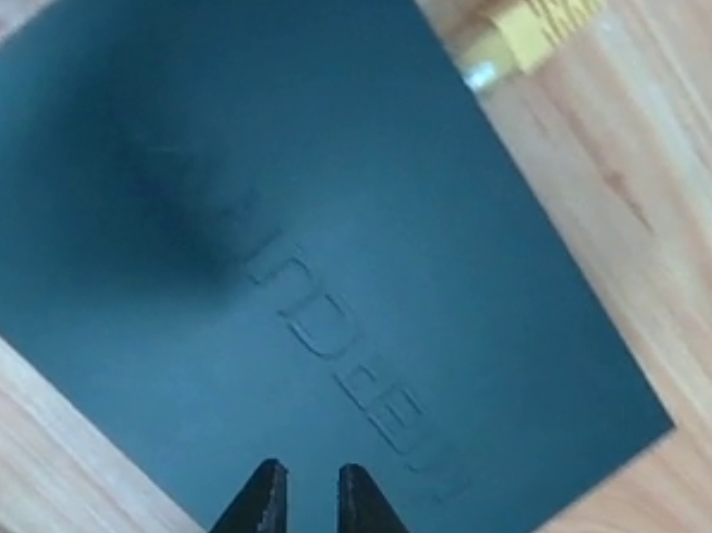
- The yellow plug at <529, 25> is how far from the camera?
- Approximately 18.9 centimeters
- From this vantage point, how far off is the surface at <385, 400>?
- Approximately 19.9 centimeters
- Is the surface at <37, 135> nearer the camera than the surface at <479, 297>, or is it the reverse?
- The surface at <37, 135>
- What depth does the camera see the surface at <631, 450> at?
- Approximately 22.1 centimeters
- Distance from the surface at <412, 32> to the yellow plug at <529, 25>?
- Approximately 2.8 centimeters
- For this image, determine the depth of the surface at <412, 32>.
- Approximately 17.5 centimeters
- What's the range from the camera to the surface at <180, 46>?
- Approximately 16.3 centimeters
